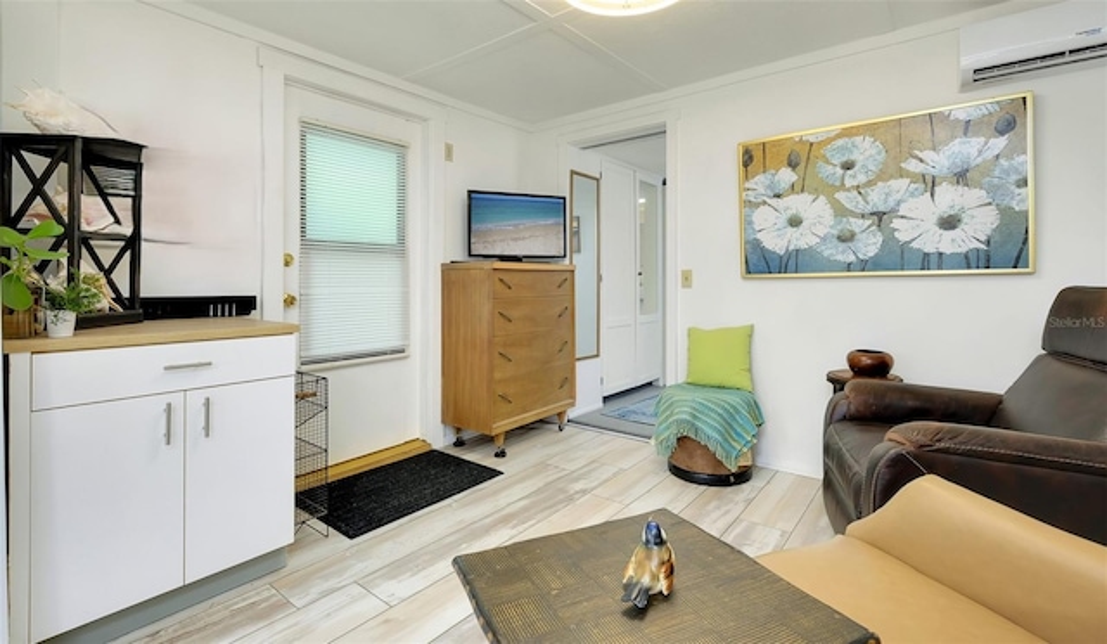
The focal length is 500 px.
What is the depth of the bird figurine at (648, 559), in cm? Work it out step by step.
Edges: (659, 523), (623, 601)
Physical span ~ 16.4 cm
Apparent span = sqrt((659 - 623)**2 + (601 - 523)**2) = 86 px
Depth = focal length * physical span / apparent span = 500 * 16.4 / 86 = 95.3 cm
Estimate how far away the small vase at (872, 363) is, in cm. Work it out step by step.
Edges: (845, 361), (894, 363)
Physical span ~ 23.6 cm
Apparent span = sqrt((894 - 845)**2 + (363 - 361)**2) = 49 px
Depth = focal length * physical span / apparent span = 500 * 23.6 / 49 = 240.8 cm
